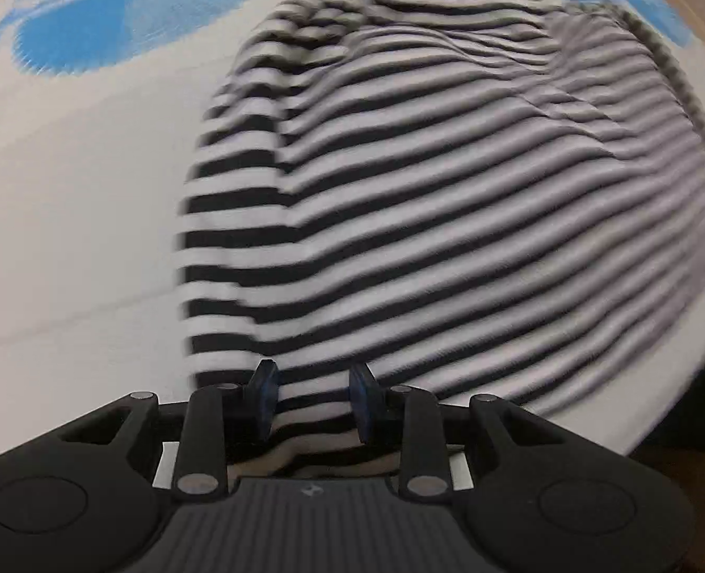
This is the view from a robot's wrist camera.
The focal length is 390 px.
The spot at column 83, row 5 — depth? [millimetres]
242 mm
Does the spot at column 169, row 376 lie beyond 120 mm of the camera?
yes
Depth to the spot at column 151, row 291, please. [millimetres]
187 mm
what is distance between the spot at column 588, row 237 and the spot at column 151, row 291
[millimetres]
223 mm
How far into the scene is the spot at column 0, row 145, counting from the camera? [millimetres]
192 mm
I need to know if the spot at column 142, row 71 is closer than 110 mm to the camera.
no
